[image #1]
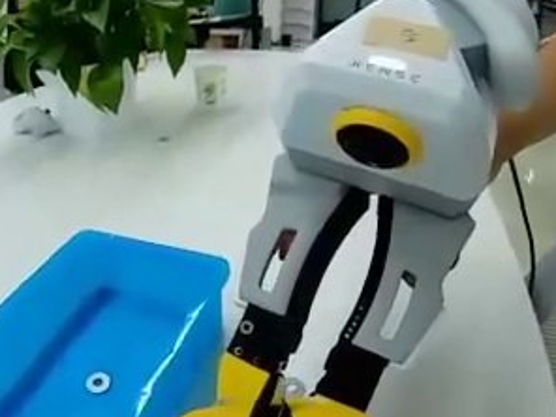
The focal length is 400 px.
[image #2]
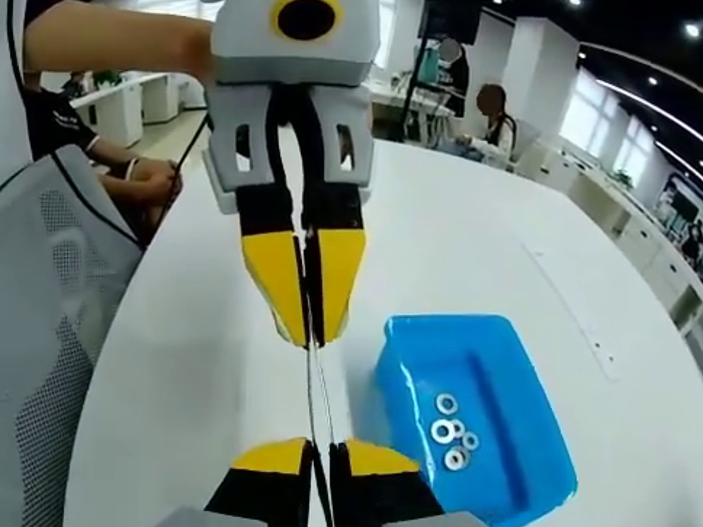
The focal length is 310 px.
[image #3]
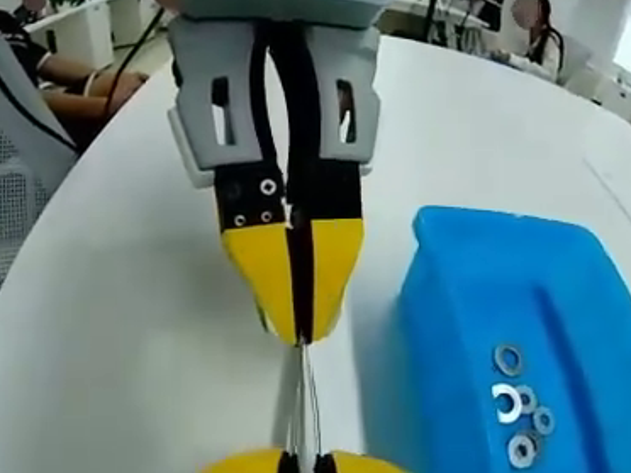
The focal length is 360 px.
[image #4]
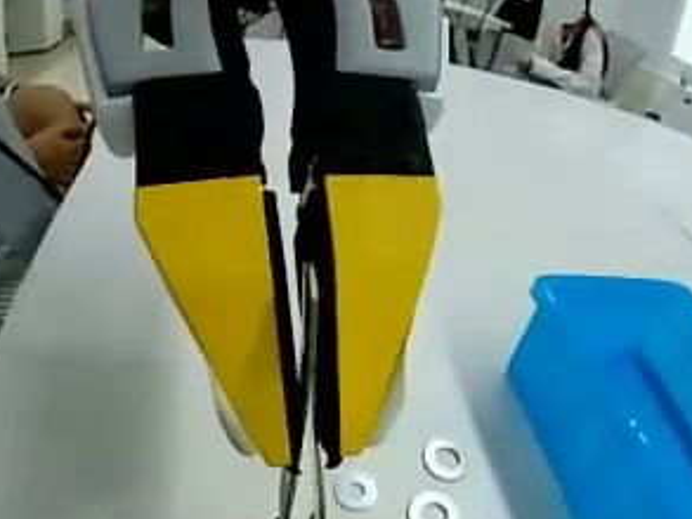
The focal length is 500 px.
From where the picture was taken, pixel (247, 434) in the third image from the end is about 17.8 cm away.
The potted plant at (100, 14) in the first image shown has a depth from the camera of 41.6 cm.
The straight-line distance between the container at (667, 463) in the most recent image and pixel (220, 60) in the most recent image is 25.4 cm.
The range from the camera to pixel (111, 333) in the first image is 24.9 cm.
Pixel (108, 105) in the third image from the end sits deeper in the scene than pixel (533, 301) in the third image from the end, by 173.6 cm.
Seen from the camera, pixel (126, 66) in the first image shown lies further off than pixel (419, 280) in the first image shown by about 38.0 cm.
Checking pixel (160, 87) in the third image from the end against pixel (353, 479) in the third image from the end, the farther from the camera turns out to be pixel (160, 87) in the third image from the end.
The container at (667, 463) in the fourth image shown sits 19.6 cm from the camera.
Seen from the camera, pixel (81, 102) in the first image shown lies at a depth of 57.5 cm.
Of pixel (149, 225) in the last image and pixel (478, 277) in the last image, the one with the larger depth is pixel (478, 277) in the last image.
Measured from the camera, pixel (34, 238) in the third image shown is 19.1 cm away.
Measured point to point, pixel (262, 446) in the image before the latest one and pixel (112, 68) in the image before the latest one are 357.8 cm apart.
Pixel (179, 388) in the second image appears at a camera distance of 19.1 cm.
